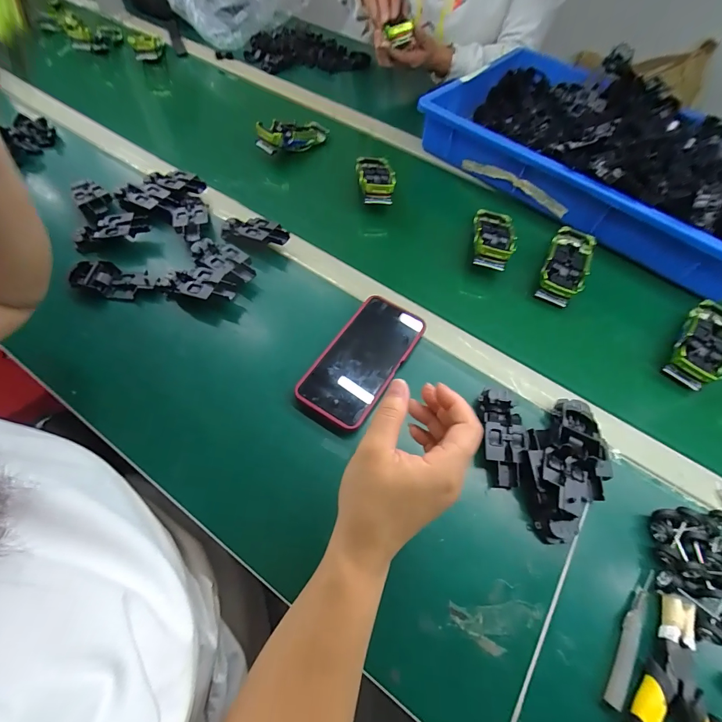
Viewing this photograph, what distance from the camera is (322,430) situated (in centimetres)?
37.2

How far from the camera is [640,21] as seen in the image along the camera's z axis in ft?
2.880

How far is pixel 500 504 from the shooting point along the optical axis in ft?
1.142

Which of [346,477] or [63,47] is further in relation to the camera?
[63,47]

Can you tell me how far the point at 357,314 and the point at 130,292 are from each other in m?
0.281

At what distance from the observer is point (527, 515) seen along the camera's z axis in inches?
13.43

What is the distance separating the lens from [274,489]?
35.7 cm

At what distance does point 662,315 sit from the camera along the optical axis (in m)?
0.471

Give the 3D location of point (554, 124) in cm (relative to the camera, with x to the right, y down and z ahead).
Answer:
(35.7, -43.8, 66.0)

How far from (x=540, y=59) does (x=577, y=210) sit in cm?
39.7

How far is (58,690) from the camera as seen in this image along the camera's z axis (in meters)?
0.162

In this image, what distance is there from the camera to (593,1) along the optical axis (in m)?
0.719

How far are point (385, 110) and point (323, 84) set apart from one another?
15.4 centimetres

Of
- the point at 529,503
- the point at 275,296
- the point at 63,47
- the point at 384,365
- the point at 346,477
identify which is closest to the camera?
the point at 346,477

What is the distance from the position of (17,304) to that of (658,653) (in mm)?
605

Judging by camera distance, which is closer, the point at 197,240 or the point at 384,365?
the point at 384,365

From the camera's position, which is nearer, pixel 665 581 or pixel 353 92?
pixel 665 581

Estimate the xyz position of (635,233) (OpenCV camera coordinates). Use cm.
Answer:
(38.0, -17.6, 49.4)

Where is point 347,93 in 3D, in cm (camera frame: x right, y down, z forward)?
(-3.2, -62.0, 82.8)

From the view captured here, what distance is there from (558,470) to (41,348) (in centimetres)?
54.9

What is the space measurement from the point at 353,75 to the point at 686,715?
106.3cm

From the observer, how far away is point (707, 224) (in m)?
0.447

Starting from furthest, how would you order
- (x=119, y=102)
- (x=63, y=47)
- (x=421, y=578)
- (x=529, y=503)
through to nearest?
(x=119, y=102) > (x=63, y=47) > (x=529, y=503) > (x=421, y=578)
